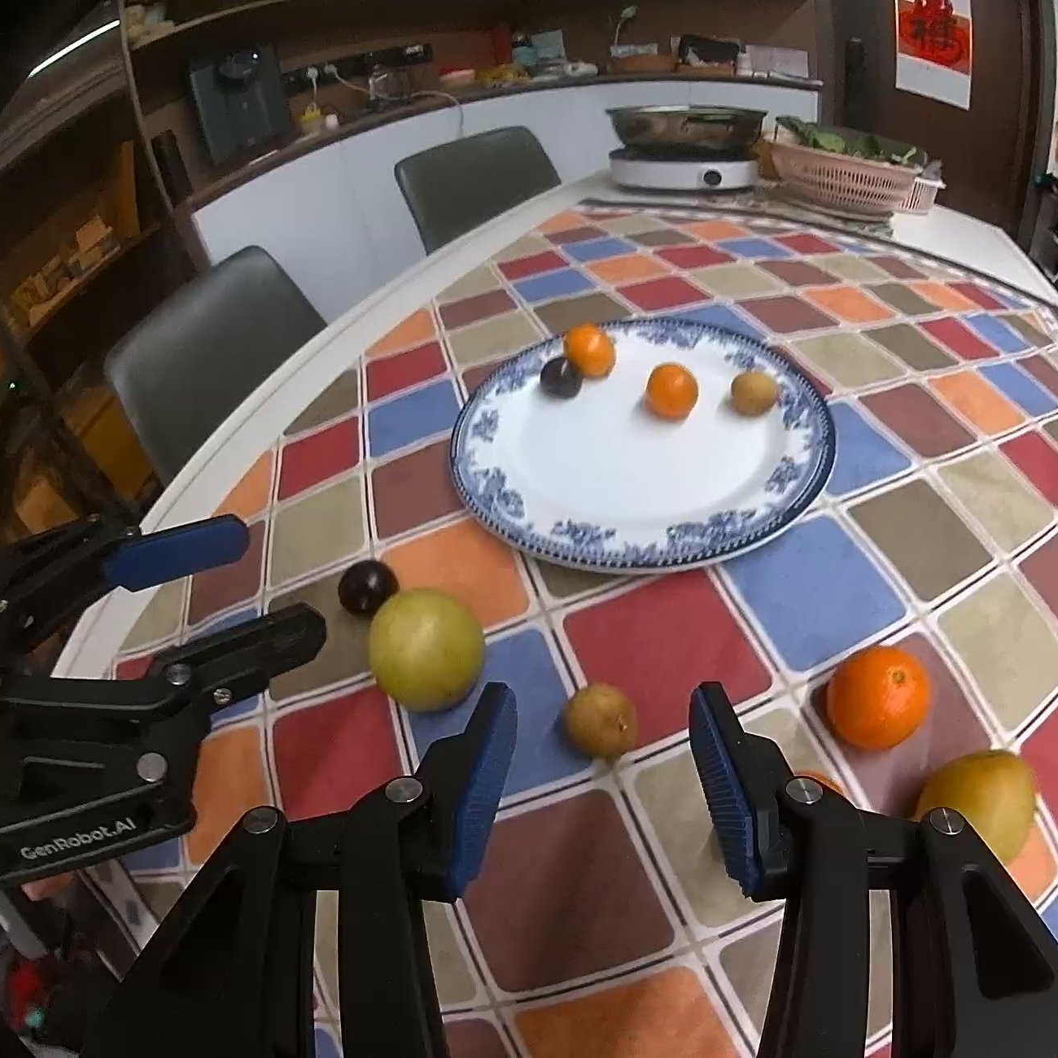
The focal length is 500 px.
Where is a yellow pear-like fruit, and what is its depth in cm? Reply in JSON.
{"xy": [977, 802], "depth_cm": 11.3}
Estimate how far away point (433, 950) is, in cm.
13.9
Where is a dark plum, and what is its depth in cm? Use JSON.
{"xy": [367, 585], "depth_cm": 21.4}
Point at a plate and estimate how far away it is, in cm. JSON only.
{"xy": [644, 487], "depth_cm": 25.5}
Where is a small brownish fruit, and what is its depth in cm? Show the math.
Location: (601, 721)
Edges: (578, 689), (621, 756)
Size in the image = √((621 - 578)² + (756 - 689)²) = 80 px
Physical size ≈ 2.8 cm
Depth = focal length × physical size / size in the image = 500 × 2.8 / 80 = 17.5 cm
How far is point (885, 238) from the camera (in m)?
0.505
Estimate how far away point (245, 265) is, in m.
0.583
